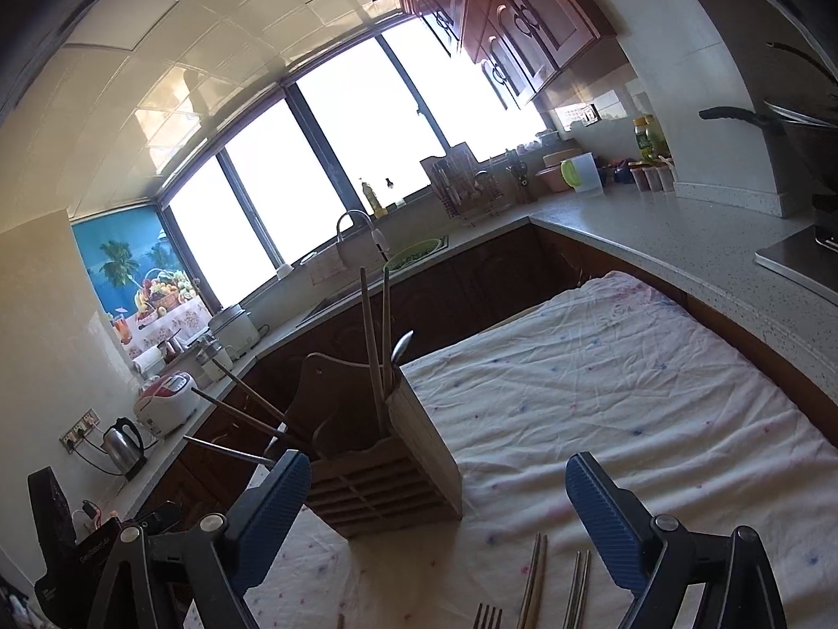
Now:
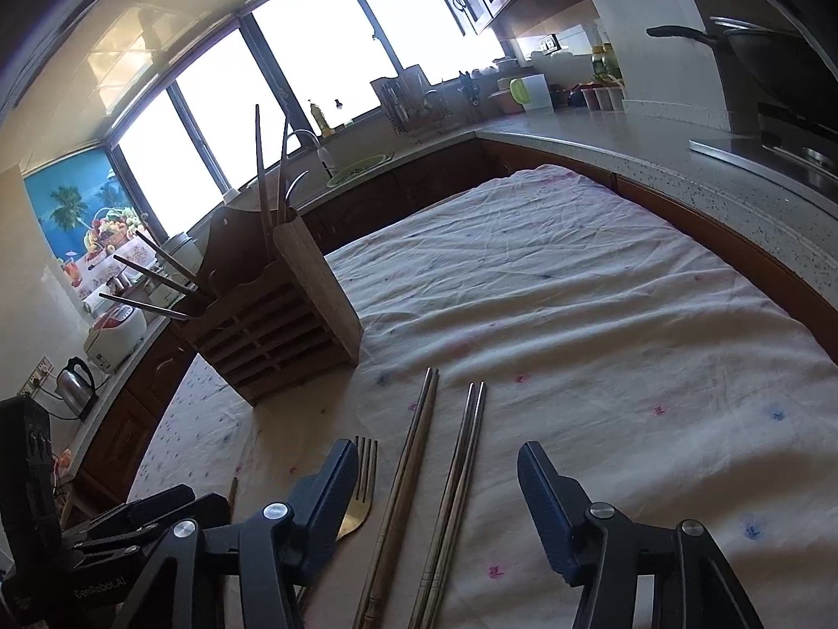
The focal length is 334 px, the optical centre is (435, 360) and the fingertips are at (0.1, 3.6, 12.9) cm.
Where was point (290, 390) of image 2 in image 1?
[391, 533]
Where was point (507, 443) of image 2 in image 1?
[610, 605]
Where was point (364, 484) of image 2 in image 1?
out of view
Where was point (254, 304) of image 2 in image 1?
[365, 470]
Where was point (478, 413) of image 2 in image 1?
[585, 579]
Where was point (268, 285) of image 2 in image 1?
[382, 457]
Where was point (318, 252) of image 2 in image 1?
[425, 415]
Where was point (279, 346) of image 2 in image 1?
[385, 502]
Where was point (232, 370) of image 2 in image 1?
[331, 513]
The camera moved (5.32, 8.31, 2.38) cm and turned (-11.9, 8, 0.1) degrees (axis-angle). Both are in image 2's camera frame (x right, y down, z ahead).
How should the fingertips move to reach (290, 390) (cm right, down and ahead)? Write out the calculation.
Same point in image 1: (391, 533)
Lens distortion: too large to triangulate
Estimated depth ≈ 30.8 cm
Right of the camera ≈ -14.4 cm
Down from the camera ≈ 3.0 cm
From the fingertips = (right, down, depth) - fingertips = (-14.4, 3.0, 30.8) - (0.1, 3.6, 12.9) = (-14.5, -0.6, 17.9) cm
Between the fingers? no
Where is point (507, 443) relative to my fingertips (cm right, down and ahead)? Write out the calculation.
Same point in image 1: (610, 605)
Lens distortion: too large to triangulate
Estimated depth ≈ 18.0 cm
Right of the camera ≈ 4.0 cm
Down from the camera ≈ 4.6 cm
From the fingertips = (right, down, depth) - fingertips = (4.0, 4.6, 18.0) - (0.1, 3.6, 12.9) = (3.9, 1.0, 5.1) cm
Between the fingers? no
